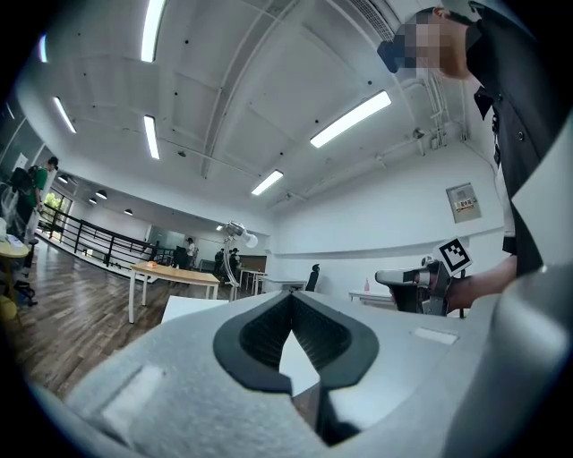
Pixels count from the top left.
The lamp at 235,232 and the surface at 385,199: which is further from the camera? Of the lamp at 235,232 and the surface at 385,199, the one farther from the camera is the surface at 385,199.
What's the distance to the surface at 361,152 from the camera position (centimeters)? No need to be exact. In this image, the depth of the surface at 361,152 is roughly 227 cm.
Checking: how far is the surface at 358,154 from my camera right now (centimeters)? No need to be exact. Relative to the camera, the surface at 358,154 sits at a depth of 233 cm.
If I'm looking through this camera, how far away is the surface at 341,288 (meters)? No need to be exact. The distance between the lens and the surface at 341,288 is 2.51 m.
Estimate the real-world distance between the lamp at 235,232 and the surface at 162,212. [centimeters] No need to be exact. Between the lamp at 235,232 and the surface at 162,212, the distance is 626 cm.
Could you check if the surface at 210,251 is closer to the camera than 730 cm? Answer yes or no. yes
